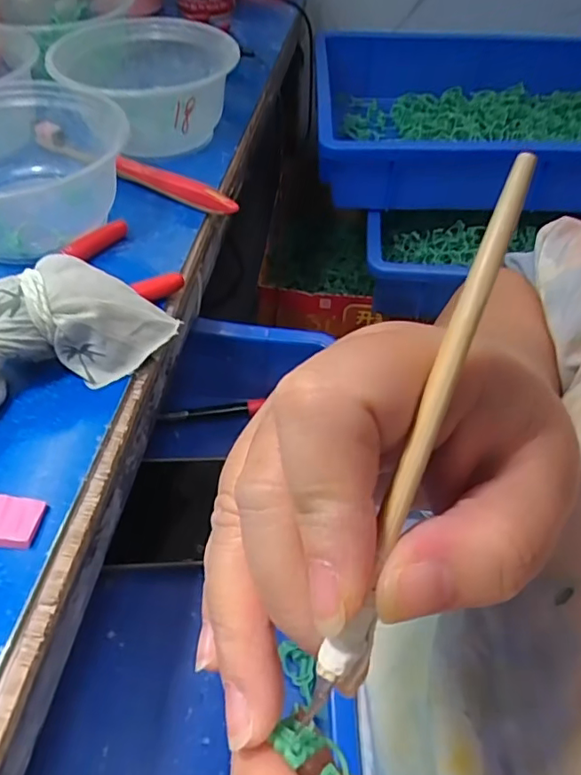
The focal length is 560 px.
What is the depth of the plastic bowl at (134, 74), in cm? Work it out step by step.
Edges: (45, 58), (240, 58)
Real size across the view ≈ 15.2 cm
Size in the image = 240 − 45 = 195 px
Depth = focal length × real size ÷ size in the image = 560 × 15.2 ÷ 195 = 43.7 cm
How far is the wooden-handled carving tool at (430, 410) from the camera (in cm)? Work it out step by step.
Edges: (533, 159), (312, 717)
Real size across the view ≈ 11.4 cm
Size in the image = √((533 − 312)² + (717 − 159)²) = 600 px
Depth = focal length × real size ÷ size in the image = 560 × 11.4 ÷ 600 = 10.6 cm
